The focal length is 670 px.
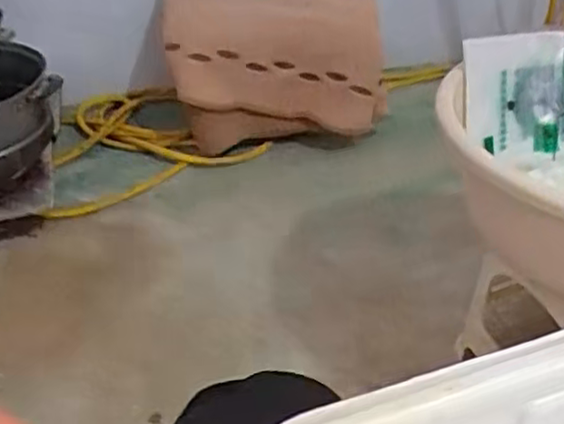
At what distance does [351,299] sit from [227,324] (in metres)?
0.24

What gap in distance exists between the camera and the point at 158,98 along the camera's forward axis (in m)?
1.86

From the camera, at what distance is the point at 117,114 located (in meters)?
1.93

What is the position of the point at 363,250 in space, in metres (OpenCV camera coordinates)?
(0.148, 0.070, 1.219)

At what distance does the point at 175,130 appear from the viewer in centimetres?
171.8

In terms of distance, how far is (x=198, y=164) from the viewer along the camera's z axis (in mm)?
1591

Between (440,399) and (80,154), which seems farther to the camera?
(80,154)

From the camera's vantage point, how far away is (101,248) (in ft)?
4.51

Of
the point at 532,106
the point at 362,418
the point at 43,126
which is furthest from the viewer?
the point at 43,126

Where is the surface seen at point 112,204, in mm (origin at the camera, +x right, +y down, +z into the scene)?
(-371, -17, 1490)

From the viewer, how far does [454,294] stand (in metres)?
1.23

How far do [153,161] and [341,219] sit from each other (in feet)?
1.72

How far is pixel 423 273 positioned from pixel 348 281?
139mm

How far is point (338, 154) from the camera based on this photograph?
172.2 cm

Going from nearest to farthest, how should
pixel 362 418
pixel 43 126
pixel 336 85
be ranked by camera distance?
pixel 362 418 < pixel 43 126 < pixel 336 85

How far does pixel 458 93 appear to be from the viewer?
82.7 centimetres

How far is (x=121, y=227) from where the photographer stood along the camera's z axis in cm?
141.8

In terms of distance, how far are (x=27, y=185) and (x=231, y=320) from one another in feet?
1.49

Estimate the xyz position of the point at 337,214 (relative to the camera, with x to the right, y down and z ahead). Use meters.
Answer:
(0.119, 0.005, 1.446)

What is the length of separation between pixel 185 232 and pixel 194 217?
0.04m

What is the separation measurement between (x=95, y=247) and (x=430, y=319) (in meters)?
0.67

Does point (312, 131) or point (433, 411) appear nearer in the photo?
point (433, 411)

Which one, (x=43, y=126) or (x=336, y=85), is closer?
(x=43, y=126)
